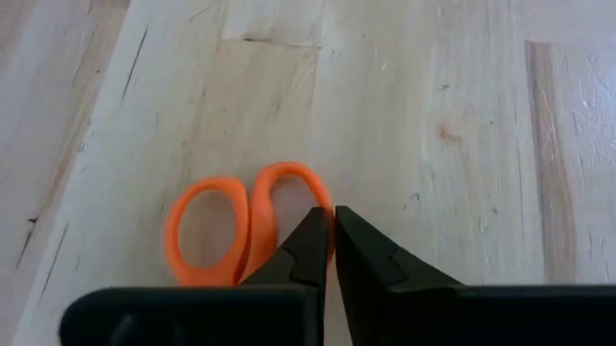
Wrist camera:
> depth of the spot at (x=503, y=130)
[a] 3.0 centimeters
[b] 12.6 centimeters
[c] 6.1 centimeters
[b]
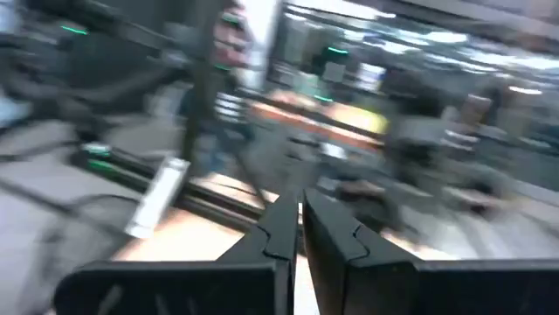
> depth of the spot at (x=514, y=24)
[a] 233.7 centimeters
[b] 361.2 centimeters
[a]
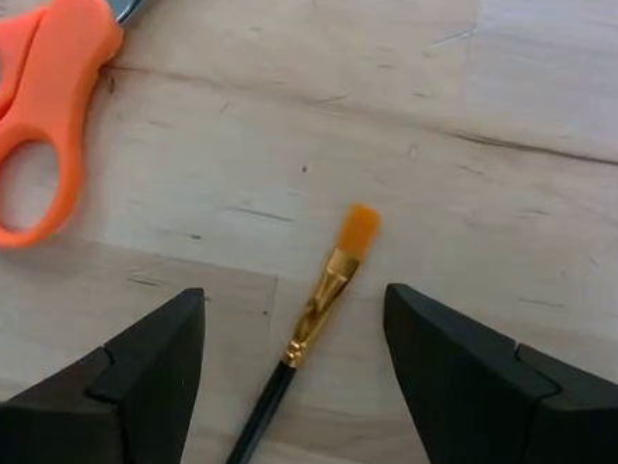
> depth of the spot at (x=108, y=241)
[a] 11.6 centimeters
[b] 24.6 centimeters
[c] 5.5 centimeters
[a]
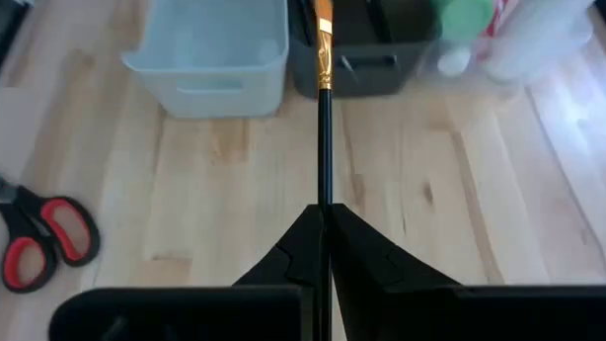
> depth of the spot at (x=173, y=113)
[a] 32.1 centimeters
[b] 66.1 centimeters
[a]
